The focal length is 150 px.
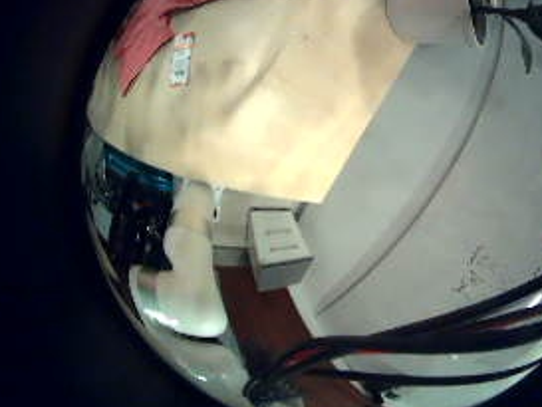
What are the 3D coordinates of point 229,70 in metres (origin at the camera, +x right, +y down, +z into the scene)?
(-0.101, -0.210, 0.211)

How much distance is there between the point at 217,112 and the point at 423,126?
0.837m

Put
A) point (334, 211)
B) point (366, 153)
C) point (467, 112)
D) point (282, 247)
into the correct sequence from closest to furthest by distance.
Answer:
point (467, 112), point (366, 153), point (334, 211), point (282, 247)

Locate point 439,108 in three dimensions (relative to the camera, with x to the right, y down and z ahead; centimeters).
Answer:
(73.6, -42.2, 27.2)

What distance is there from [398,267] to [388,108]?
93.1 cm

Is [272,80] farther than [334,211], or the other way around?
[334,211]

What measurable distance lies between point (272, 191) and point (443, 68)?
1.056 metres

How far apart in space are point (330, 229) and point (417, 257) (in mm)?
619

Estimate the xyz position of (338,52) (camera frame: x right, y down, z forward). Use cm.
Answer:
(9.5, -29.5, 17.9)

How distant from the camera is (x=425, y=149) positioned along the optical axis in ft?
1.265

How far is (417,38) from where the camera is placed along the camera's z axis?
0.243 ft

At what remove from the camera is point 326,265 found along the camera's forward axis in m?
1.061

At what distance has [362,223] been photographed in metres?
0.768

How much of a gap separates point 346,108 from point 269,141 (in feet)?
0.637

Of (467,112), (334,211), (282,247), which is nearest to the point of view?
(467,112)

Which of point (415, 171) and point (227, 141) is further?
point (415, 171)

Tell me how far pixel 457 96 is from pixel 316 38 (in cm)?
75.7

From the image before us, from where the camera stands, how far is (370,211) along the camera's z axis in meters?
0.715

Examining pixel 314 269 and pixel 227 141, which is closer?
pixel 227 141

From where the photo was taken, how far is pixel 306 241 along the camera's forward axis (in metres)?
1.310

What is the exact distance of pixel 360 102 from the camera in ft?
0.826

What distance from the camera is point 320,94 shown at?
243 millimetres

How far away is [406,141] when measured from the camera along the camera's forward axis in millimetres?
482
